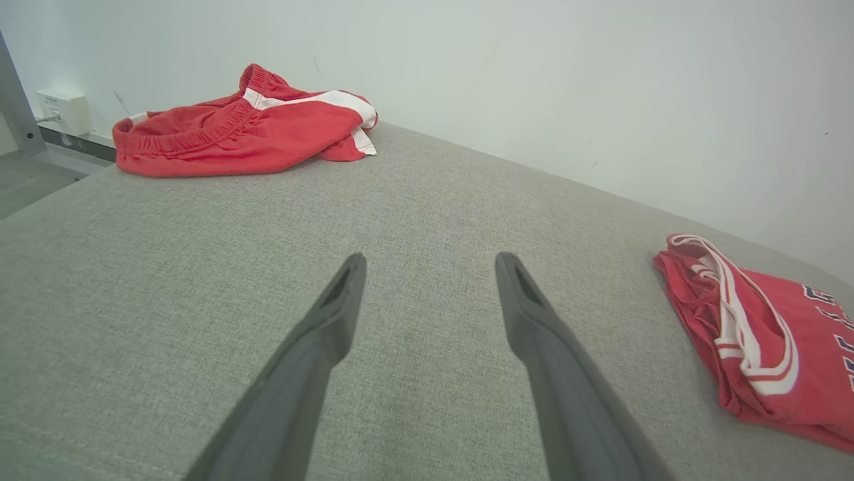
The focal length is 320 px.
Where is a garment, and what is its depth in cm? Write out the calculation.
Location: (250, 132)
Edge pixels: (115, 125), (375, 113)
Size in pixels = √((375 - 115)² + (125 - 113)²) = 260 px
True size ≈ 25.4 cm
Depth = focal length · true size / size in pixels = 320 · 25.4 / 260 = 31.3 cm
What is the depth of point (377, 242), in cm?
25.6
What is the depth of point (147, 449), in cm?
14.1
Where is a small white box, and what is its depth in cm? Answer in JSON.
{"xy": [75, 109], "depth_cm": 69.3}
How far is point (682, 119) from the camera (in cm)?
58.2
